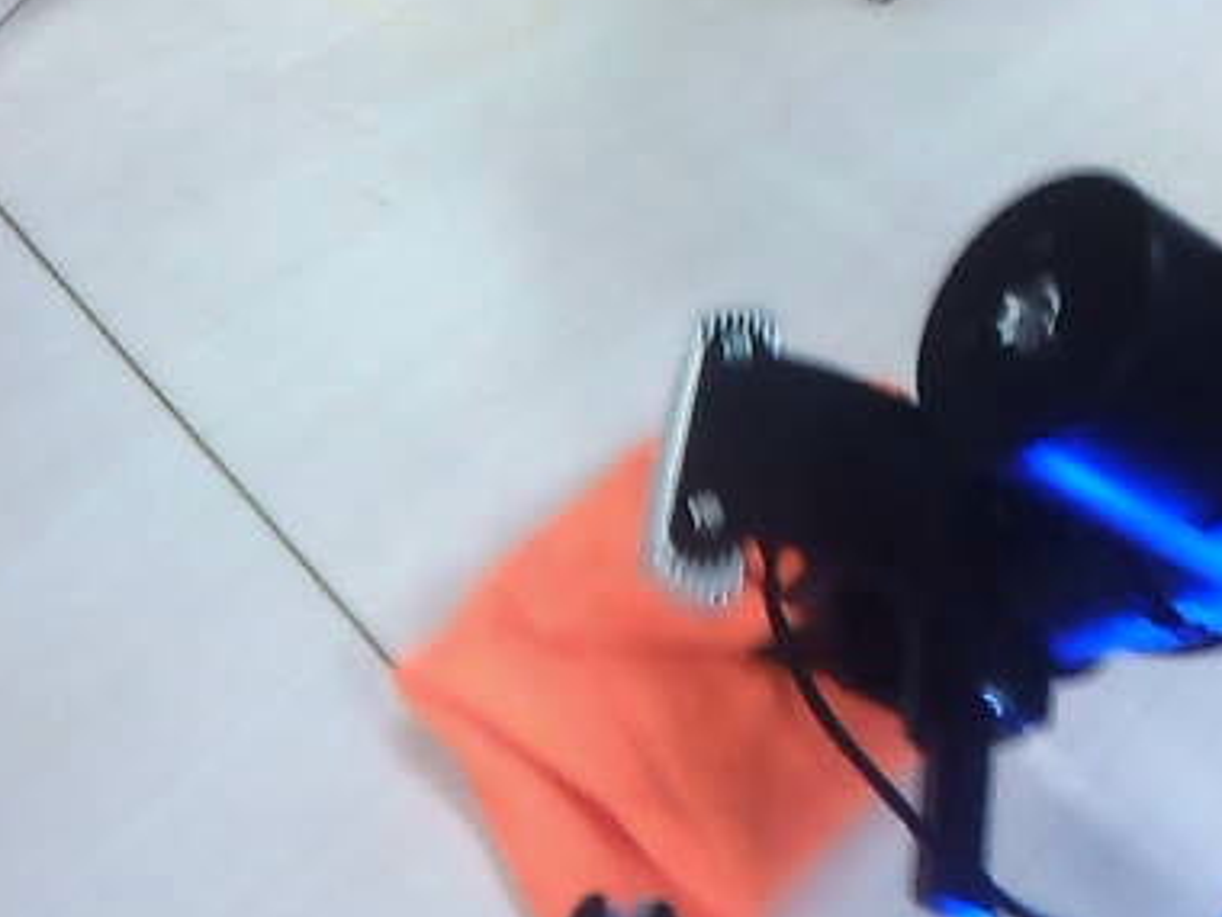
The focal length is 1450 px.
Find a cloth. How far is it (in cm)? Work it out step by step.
Location: (628, 735)
Edge pixels: (497, 838), (783, 670)
Apparent span = √((783 − 497)² + (838 − 670)²) = 332 px
Actual span ≈ 9.5 cm
Distance = focal length × actual span ÷ apparent span = 1450 × 9.5 ÷ 332 = 41.5 cm
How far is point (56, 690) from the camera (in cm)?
42.5
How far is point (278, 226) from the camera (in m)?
0.521
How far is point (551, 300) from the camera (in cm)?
51.9
